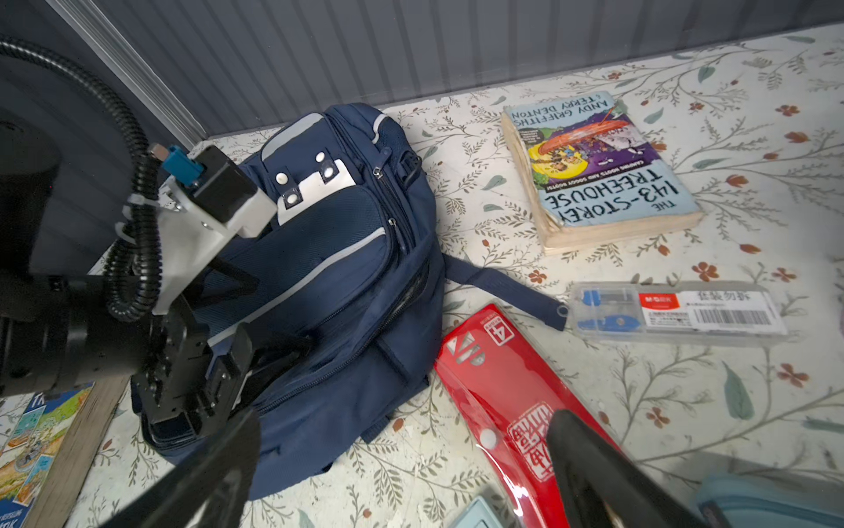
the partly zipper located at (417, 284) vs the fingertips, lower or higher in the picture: higher
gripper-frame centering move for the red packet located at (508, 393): right 8.0 cm / down 10.7 cm
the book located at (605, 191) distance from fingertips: 28.8 cm
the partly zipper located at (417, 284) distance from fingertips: 17.1 cm
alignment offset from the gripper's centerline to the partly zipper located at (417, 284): right 1.0 cm / down 5.1 cm
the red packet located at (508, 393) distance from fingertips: 16.7 cm
